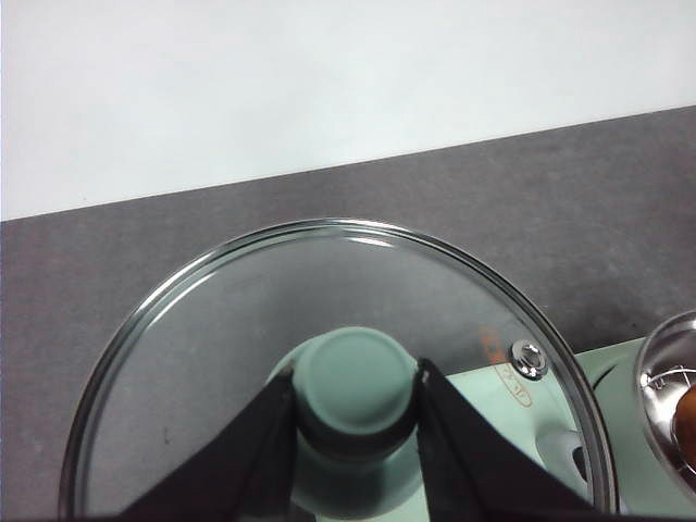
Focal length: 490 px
> Estimate how far the spot at (311,438) lies from the spot at (400,151) in the physical scene. A rough figure will do.
55cm.
> Distance between the spot at (294,429) and the spot at (274,310) please
A rough figure will do.
7cm.
> What distance is there between the spot at (325,94) and the spot at (331,290)? A rough figure will do.
39cm.
> Compare the depth of the spot at (201,116) and the spot at (294,429). Which is farther?
The spot at (201,116).
